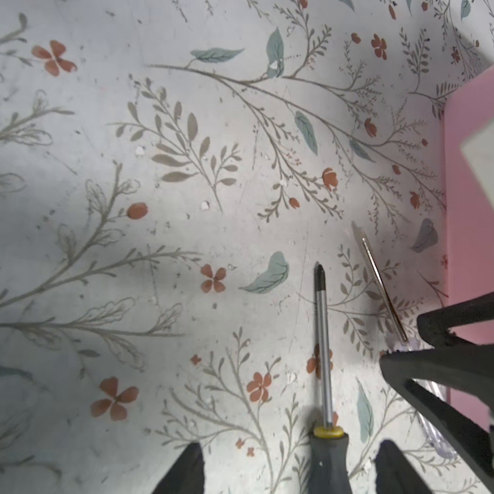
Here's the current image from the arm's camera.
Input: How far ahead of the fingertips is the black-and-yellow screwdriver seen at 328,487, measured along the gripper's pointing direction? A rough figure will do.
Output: 3 centimeters
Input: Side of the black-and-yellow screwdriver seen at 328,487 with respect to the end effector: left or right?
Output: Right
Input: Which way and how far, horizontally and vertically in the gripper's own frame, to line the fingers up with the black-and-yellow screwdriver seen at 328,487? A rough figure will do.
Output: Right: 2 centimeters / down: 6 centimeters
